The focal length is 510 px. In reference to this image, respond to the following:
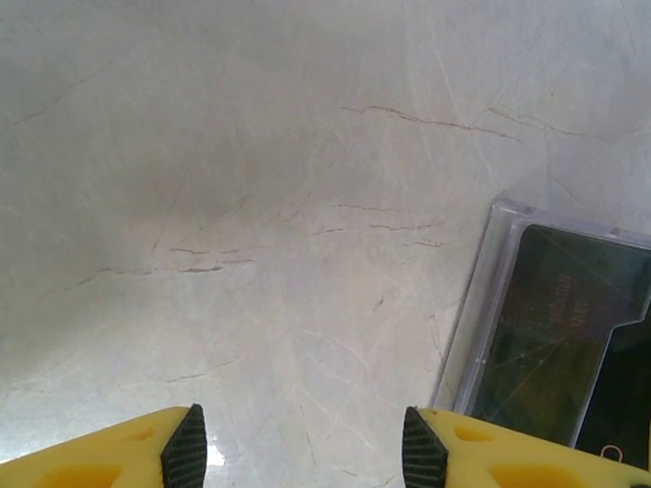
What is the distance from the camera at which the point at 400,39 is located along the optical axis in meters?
0.137

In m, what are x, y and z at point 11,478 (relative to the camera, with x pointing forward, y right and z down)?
(0.063, -0.040, 0.030)

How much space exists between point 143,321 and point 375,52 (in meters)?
0.089

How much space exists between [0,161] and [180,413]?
5.8cm

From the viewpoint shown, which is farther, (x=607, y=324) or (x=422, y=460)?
(x=607, y=324)

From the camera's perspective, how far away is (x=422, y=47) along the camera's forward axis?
141mm

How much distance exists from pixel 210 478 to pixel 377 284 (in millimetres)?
70

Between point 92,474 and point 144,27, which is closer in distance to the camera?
point 92,474

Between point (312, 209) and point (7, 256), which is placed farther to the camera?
point (312, 209)

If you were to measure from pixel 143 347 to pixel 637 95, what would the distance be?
20.6 centimetres

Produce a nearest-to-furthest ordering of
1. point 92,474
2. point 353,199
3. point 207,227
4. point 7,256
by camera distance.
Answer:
point 92,474 → point 7,256 → point 207,227 → point 353,199

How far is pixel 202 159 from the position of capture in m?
0.113

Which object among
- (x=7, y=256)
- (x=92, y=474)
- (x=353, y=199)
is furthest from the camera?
(x=353, y=199)

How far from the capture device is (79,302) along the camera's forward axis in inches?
4.14

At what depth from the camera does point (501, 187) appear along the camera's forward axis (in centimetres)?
17.1

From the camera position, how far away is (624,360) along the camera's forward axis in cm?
18.1

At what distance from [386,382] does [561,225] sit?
0.092 m

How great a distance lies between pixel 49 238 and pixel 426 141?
10.2 cm

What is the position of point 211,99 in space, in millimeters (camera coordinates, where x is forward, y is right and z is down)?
(112, -25, -32)

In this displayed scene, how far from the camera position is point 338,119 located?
131 mm

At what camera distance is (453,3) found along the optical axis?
0.473ft

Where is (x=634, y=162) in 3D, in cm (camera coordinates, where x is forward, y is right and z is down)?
(21.5, 12.8, -3.4)

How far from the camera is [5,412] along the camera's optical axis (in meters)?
0.101
